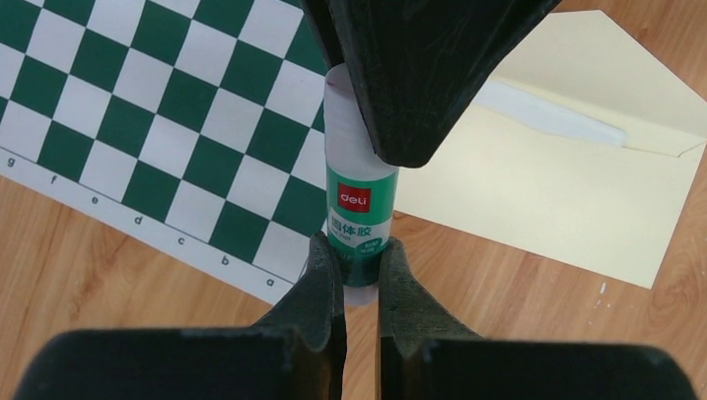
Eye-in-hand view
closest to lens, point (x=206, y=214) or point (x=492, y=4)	point (x=492, y=4)
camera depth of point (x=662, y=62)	27.9cm
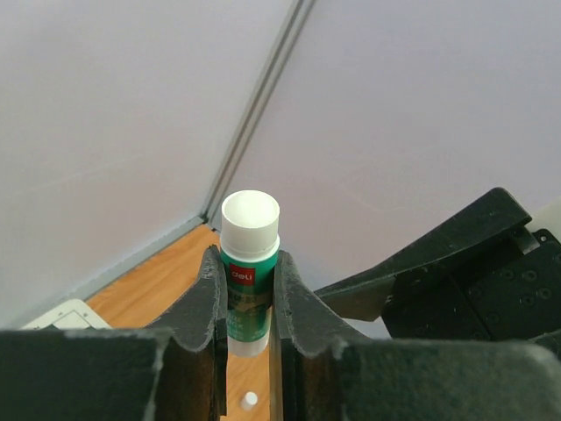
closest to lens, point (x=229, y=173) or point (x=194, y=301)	point (x=194, y=301)
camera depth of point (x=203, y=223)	91.3cm
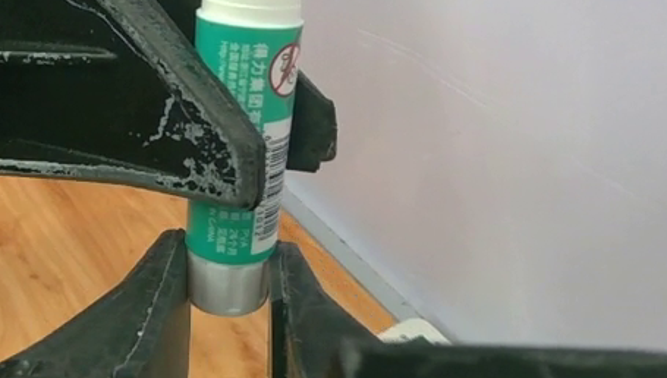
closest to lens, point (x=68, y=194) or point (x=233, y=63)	point (x=233, y=63)
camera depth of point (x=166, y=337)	8.6cm
